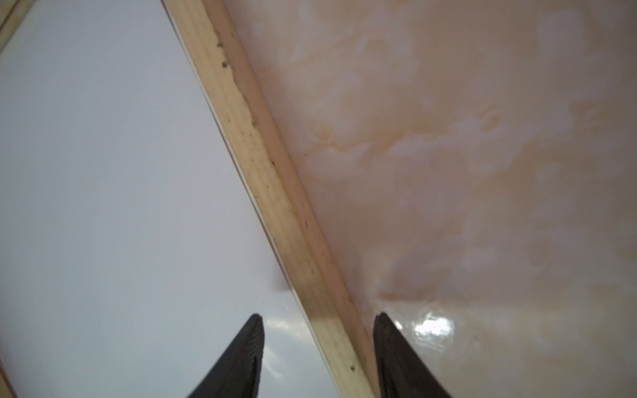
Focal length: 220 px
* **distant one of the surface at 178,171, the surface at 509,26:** The surface at 178,171.
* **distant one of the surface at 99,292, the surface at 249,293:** The surface at 99,292.
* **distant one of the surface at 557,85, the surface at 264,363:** The surface at 264,363.
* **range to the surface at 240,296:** 12.7 centimetres.
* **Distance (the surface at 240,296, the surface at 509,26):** 16.3 centimetres.
